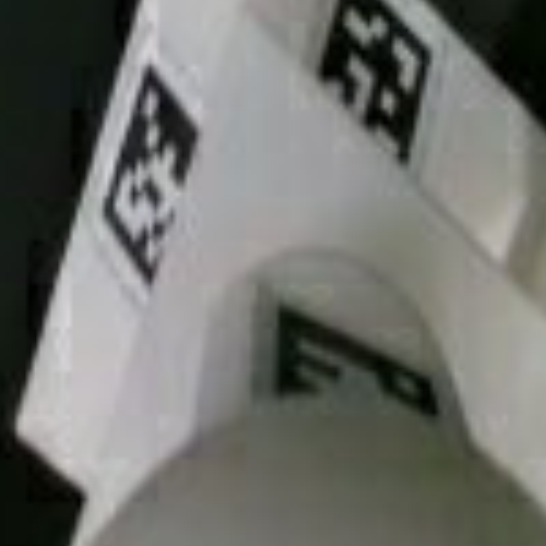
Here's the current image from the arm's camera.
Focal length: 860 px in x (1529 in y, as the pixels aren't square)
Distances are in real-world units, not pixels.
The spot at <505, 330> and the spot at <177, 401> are 4.8 cm apart.
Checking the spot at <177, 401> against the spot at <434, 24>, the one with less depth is the spot at <177, 401>.
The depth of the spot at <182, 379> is 12.5 cm.
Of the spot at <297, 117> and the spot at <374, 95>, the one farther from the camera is the spot at <374, 95>.
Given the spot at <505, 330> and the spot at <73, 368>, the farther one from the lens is the spot at <73, 368>.
